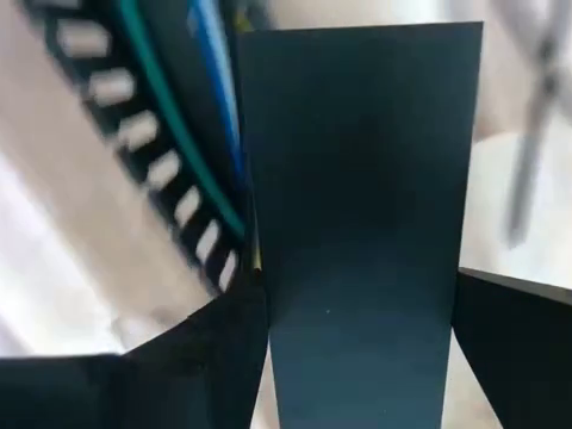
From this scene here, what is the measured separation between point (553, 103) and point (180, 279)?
0.165m

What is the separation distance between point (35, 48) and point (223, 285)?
0.110m

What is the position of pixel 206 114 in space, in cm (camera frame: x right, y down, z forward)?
(-2.9, -3.6, 14.4)

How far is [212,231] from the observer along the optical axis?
16.3 centimetres

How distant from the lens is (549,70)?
0.425 ft

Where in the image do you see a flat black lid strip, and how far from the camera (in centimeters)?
(355,215), 8.4 centimeters

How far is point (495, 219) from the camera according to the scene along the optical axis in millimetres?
153

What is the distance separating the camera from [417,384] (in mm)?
106

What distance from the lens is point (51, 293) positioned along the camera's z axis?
180 mm

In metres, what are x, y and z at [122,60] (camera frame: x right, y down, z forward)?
(-0.056, -0.053, 0.139)

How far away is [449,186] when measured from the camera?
79 mm

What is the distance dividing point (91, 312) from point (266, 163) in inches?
5.66

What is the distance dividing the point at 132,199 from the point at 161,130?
1.24 inches

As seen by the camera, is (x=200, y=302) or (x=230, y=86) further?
(x=200, y=302)

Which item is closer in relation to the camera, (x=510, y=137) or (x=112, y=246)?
(x=510, y=137)

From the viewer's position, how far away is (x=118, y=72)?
140mm

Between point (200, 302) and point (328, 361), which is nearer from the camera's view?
point (328, 361)

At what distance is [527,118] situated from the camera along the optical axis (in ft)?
0.447
